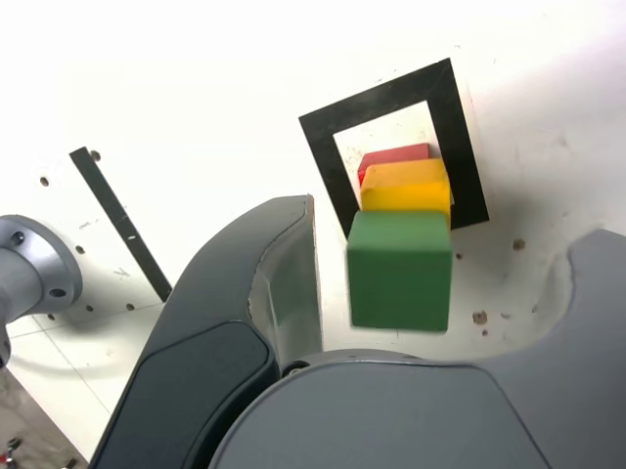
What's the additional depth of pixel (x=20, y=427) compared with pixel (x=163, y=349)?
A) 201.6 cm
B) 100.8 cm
A)
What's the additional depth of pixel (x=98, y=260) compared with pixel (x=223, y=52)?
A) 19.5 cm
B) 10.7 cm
B)
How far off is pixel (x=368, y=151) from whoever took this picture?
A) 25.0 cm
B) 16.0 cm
A)
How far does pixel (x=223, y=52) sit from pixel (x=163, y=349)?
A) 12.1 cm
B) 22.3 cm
B)
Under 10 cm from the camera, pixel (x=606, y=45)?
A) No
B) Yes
A)
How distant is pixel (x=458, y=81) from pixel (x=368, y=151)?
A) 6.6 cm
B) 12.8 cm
A)
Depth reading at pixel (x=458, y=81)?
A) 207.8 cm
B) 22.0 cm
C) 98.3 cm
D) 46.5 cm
B)
